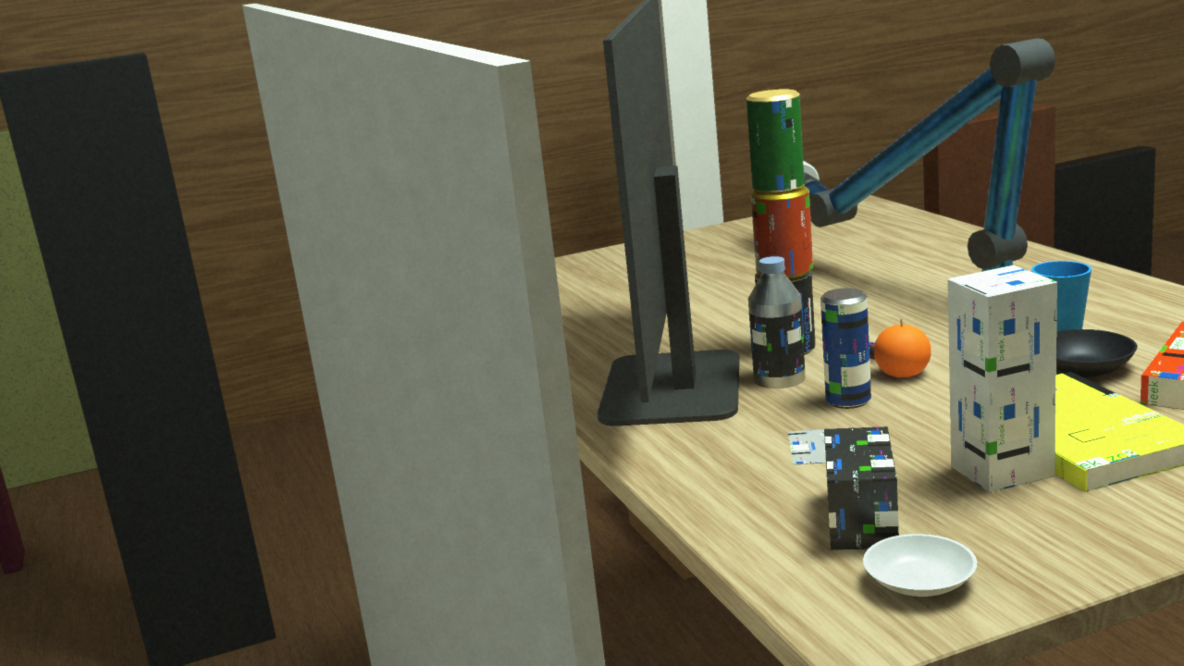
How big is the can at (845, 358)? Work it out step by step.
Physical size: about 14.1 cm
Opposite edges: (843, 288), (848, 408)
Apparent size = sqrt((848 - 843)^2 + (408 - 288)^2) = 120 px
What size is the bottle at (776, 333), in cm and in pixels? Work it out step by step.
Physical size: about 16.2 cm
Opposite edges: (771, 257), (780, 387)
Apparent size = sqrt((780 - 771)^2 + (387 - 257)^2) = 130 px
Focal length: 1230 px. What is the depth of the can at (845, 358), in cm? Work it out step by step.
Distance from the camera = focal length * physical size / apparent size = 1230 * 14.1 / 120 = 144.5 cm
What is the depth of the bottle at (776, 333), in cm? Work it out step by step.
Distance from the camera = focal length * physical size / apparent size = 1230 * 16.2 / 130 = 153.3 cm
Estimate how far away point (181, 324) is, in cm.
259.2
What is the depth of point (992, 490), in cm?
121.1
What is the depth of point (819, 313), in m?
1.78
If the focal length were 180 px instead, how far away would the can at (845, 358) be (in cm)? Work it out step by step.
Distance from the camera = focal length * physical size / apparent size = 180 * 14.1 / 120 = 21.1 cm
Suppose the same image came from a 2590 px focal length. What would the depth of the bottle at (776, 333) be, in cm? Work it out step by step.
Distance from the camera = focal length * physical size / apparent size = 2590 * 16.2 / 130 = 322.8 cm
